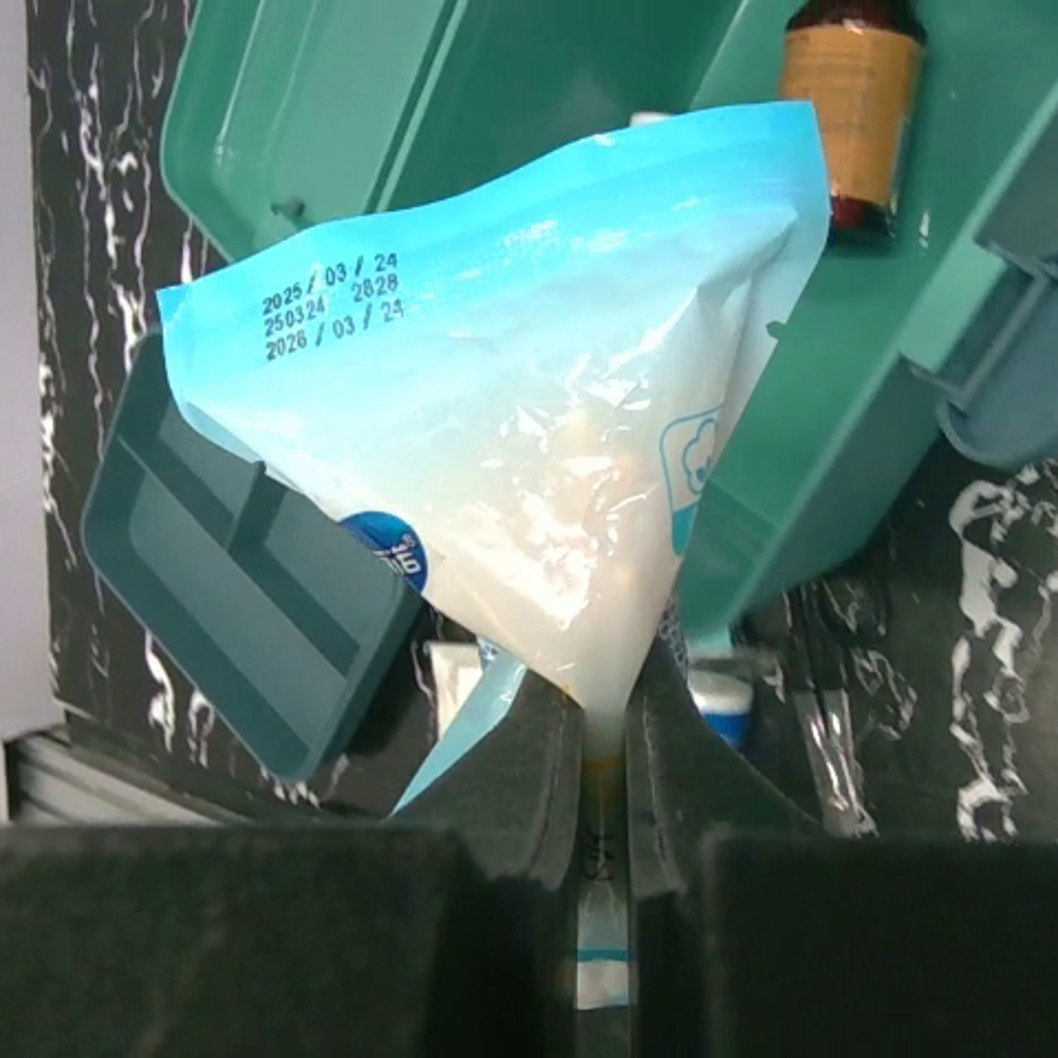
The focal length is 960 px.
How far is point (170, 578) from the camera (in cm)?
54.8
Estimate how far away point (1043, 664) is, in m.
0.32
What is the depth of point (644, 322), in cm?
11.3
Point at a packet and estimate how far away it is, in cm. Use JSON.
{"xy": [501, 463], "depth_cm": 11.4}
